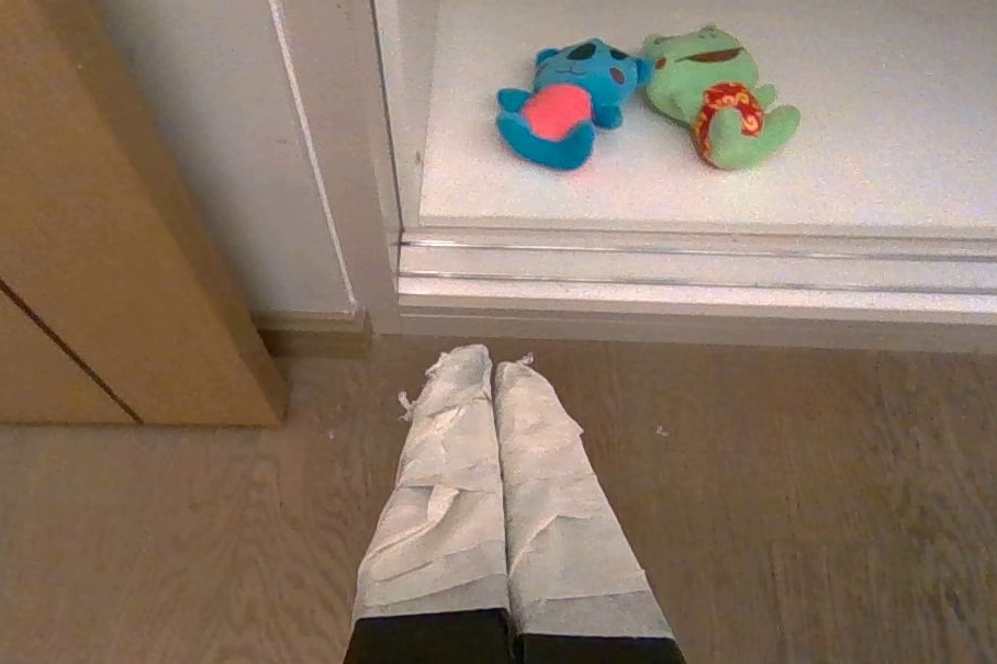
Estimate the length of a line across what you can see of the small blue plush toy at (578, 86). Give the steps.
True span ~ 16.1 cm
Opposite edges: (517, 152), (615, 48)
Apparent span = sqrt((615 - 517)**2 + (152 - 48)**2) = 143 px
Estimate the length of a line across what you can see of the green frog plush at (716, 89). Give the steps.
True span ~ 10.5 cm
Opposite edges: (682, 122), (751, 57)
Apparent span = sqrt((751 - 682)**2 + (122 - 57)**2) = 95 px
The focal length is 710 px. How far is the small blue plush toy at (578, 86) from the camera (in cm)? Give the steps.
Distance = focal length * true span / apparent span = 710 * 16.1 / 143 = 79.9 cm
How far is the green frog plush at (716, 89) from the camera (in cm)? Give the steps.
Distance = focal length * true span / apparent span = 710 * 10.5 / 95 = 78.5 cm
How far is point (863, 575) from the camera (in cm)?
71.0
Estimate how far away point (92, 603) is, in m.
0.752
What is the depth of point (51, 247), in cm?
50.1
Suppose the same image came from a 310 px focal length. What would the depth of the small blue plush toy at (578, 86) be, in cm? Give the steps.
Distance = focal length * true span / apparent span = 310 * 16.1 / 143 = 34.9 cm
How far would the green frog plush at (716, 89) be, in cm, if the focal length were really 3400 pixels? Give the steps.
Distance = focal length * true span / apparent span = 3400 * 10.5 / 95 = 375.8 cm
